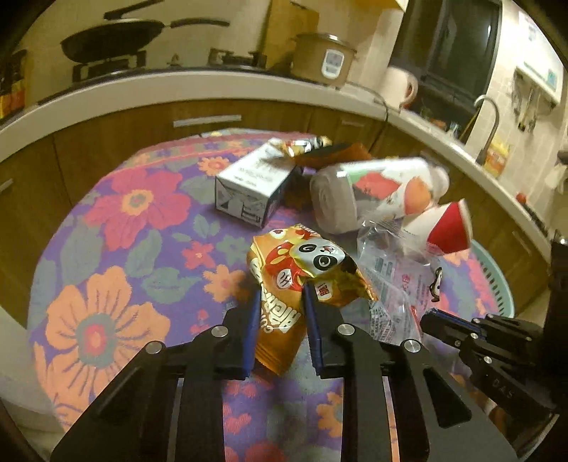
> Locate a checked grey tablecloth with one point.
I don't see the checked grey tablecloth anywhere in the frame.
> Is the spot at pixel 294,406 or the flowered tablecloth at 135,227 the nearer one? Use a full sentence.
Looking at the spot at pixel 294,406 and the flowered tablecloth at 135,227, what sits nearer the lens is the spot at pixel 294,406.
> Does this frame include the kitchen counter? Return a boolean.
true
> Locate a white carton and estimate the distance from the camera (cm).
256,185, 18.4 centimetres
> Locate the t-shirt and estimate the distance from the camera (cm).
I can't find the t-shirt in this picture.
